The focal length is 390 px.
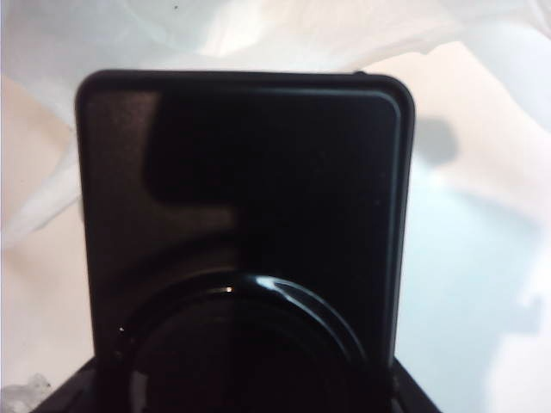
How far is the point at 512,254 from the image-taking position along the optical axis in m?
0.21

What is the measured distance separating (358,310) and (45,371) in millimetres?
246

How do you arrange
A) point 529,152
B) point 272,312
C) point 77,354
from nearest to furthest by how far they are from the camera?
1. point 272,312
2. point 529,152
3. point 77,354

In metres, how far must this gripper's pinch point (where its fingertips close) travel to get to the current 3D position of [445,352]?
0.16

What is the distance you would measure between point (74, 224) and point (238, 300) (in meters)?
0.21

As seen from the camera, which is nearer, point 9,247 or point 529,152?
point 529,152

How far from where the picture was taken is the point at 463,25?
0.21 meters

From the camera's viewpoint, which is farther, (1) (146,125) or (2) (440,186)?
(2) (440,186)

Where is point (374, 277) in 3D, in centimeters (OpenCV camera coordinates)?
(1.9, 1.5, 7.9)

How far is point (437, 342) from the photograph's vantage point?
0.21m

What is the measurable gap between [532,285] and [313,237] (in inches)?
7.14

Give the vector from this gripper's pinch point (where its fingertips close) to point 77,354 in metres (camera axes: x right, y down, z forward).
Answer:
(-0.116, 0.055, 0.146)

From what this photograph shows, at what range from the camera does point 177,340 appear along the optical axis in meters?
0.08

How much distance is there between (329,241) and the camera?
0.256 ft

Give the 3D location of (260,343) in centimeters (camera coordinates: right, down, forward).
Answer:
(-0.4, 2.7, 7.7)

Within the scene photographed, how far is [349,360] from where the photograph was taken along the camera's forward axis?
7.9 cm

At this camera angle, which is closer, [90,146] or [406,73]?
[90,146]

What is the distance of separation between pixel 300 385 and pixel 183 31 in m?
0.22

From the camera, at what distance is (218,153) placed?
7.7cm

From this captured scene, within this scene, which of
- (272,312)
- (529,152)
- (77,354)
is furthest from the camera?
(77,354)

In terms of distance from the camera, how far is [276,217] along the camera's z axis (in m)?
0.08

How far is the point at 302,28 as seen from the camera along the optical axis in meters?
0.22

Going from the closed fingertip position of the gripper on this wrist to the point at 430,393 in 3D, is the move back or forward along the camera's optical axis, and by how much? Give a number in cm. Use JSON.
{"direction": "forward", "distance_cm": 11.5}

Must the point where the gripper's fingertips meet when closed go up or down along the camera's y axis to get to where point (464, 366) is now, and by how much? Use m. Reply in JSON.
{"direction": "down", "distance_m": 0.049}

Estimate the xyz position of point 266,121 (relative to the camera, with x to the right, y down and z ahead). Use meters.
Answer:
(-0.003, -0.016, 0.076)

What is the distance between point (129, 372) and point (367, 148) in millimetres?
66

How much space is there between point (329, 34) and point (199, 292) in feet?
0.62
